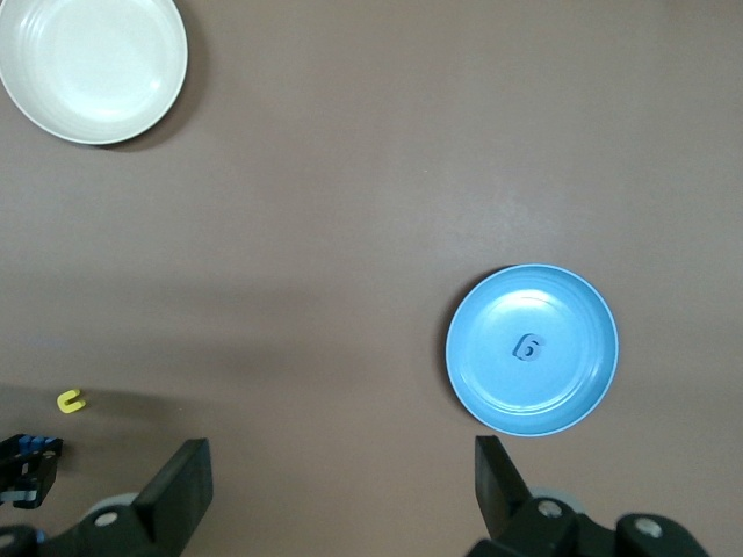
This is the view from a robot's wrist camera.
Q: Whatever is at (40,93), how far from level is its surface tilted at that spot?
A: 24°
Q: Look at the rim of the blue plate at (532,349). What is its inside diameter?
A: 18.5 cm
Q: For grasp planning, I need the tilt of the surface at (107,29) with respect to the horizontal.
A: 2°
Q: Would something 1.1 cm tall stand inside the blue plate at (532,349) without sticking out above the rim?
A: yes
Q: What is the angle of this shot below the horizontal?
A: 87°
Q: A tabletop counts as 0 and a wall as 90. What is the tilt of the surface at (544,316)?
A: 0°
